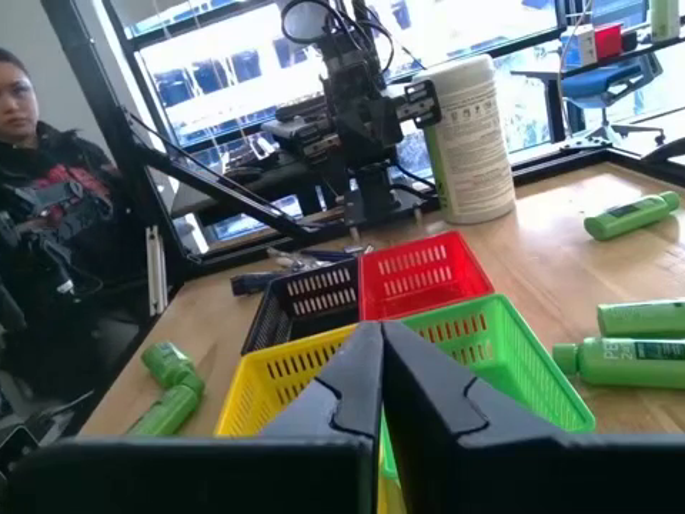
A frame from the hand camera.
The spot at pixel <630, 80> closer than 5.1 m to the lens? Yes
Quick one: depth of the spot at pixel <535, 110>? I need it in meters. 3.24
Give me the range from the camera to the spot at pixel <47, 79>. I need it in meters. 3.16
Estimate how far from the lens the spot at pixel <497, 110> is. I need it in meters. 0.61
is the spot at pixel <170, 22> nearer to camera compared to the spot at pixel <468, 77> No
